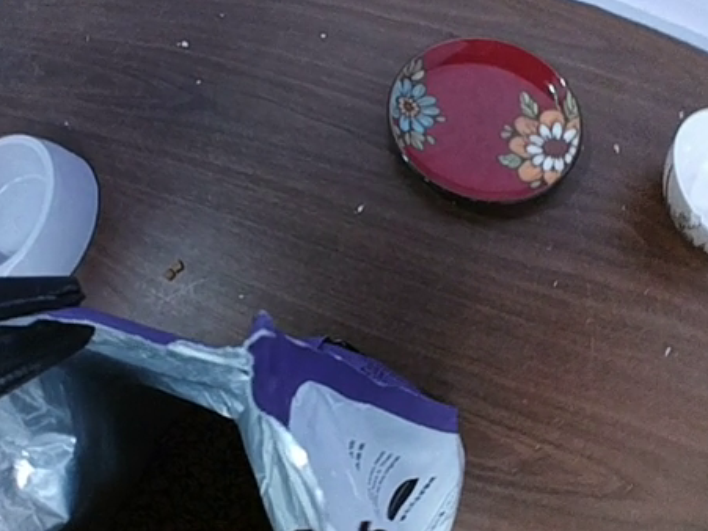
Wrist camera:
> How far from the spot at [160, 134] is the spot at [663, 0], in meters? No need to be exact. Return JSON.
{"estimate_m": 0.51}
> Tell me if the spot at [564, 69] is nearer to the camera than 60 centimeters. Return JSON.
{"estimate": true}
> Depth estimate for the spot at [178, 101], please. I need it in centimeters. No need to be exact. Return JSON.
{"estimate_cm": 46}
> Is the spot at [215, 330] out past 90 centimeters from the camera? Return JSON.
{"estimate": false}
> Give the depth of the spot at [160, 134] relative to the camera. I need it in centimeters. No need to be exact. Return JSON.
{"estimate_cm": 45}
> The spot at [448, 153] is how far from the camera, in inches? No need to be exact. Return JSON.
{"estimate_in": 16}
